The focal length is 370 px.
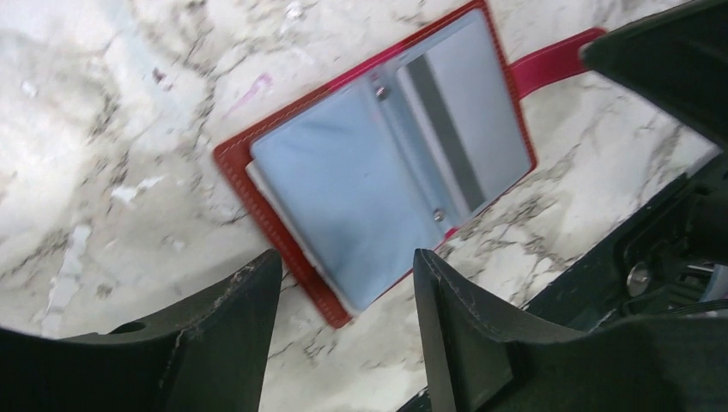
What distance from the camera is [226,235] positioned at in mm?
159

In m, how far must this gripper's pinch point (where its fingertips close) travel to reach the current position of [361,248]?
0.03

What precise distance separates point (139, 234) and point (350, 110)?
0.10 metres

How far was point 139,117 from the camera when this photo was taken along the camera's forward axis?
138 mm

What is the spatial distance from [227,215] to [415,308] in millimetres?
115

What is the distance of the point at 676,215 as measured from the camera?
306 mm

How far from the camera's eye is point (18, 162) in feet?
0.41

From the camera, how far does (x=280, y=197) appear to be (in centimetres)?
15.7

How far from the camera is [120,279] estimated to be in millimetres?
144

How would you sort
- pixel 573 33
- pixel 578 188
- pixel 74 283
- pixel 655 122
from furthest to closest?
1. pixel 655 122
2. pixel 578 188
3. pixel 573 33
4. pixel 74 283

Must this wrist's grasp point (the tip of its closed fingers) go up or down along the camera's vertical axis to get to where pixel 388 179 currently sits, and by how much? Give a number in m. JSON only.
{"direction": "up", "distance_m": 0.034}

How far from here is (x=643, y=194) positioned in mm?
295

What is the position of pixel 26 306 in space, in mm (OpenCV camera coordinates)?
(-123, 35, 132)

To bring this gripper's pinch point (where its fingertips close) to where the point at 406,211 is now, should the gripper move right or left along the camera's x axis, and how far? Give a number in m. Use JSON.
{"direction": "right", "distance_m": 0.027}

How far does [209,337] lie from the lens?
0.249ft

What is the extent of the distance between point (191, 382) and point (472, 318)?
0.186 ft

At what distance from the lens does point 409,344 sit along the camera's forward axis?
0.21 m

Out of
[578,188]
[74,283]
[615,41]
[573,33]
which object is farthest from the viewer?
[578,188]

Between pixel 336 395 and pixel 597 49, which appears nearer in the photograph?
pixel 597 49

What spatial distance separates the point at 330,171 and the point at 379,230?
0.128ft

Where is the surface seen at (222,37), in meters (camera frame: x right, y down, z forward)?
(-0.057, -0.068, 0.146)

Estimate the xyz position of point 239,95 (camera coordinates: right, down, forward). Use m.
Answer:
(-0.052, -0.047, 0.152)

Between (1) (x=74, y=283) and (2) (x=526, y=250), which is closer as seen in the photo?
(1) (x=74, y=283)

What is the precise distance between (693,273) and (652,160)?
0.15 m

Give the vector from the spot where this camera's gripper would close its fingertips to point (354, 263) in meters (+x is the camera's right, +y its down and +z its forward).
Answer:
(0.001, 0.006, 0.029)

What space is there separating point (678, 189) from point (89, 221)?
40.8 cm

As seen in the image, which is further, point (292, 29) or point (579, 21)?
point (579, 21)
